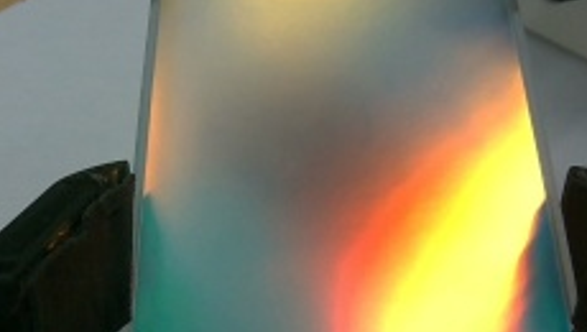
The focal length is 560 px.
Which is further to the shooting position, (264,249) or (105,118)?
(105,118)

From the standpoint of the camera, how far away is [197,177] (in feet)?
0.313

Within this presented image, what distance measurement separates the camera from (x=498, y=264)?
0.088 meters

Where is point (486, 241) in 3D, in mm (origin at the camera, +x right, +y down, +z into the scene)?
(31, 12, 89)

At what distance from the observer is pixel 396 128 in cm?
9.6

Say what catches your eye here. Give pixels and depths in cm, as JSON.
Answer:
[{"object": "case", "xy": [340, 231], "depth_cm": 9.1}]

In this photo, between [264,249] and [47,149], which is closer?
[264,249]

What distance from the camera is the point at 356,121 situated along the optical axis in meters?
0.097

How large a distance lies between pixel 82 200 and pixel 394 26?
0.202ft

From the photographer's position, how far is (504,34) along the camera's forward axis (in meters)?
0.101

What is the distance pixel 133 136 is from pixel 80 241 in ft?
0.733

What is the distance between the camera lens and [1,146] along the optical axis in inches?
11.41

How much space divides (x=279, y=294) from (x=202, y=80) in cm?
4.0

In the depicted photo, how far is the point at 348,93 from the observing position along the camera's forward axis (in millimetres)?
98

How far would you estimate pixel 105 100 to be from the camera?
30.7 cm

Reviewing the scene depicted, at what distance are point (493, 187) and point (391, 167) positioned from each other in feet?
0.056

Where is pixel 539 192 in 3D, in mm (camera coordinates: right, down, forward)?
(41, 4, 91)
